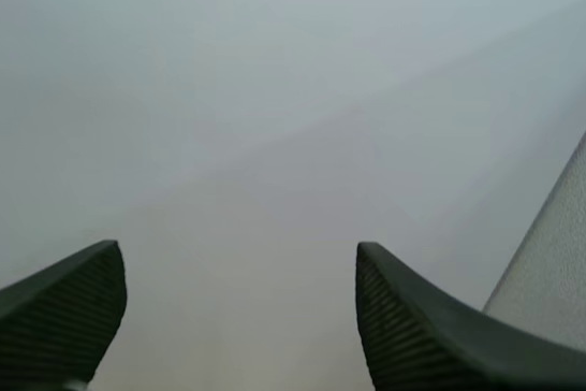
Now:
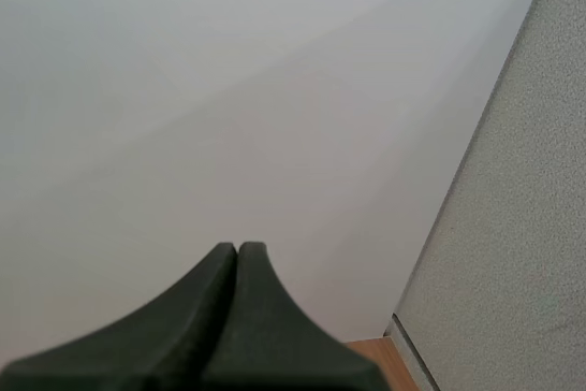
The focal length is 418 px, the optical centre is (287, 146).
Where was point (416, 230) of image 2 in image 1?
[474, 297]
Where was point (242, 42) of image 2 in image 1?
[311, 86]
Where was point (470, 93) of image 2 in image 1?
[548, 155]
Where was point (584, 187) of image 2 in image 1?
out of view
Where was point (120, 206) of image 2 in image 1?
[165, 247]
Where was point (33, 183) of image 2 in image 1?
[81, 215]
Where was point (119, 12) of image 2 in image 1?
[190, 48]
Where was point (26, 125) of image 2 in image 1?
[81, 156]
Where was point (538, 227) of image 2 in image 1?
out of view
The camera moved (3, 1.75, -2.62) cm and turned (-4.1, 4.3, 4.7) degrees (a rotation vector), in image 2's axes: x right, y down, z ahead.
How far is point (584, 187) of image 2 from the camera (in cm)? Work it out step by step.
Match in image 1: out of view, so can't triangulate
Depth ≈ 39.8 cm
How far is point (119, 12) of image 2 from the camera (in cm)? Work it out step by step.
Match in image 1: (190, 48)
Lens distortion: small
Corrected for the turn = (190, 48) rotated by (4.1, -4.3, -4.7) degrees = (145, 23)
Shift in x = 145 − 119 = 26 px
Pixels from centre = 145 − 287 = -142 px
Depth = (focal length × move right − pixels from centre × move ahead) ÷ shift = (418 × 3 − (-142) × (-2.62)) ÷ 26 = (1254 − 372.04) ÷ 26 = 881.96 ÷ 26 = 33.9 cm
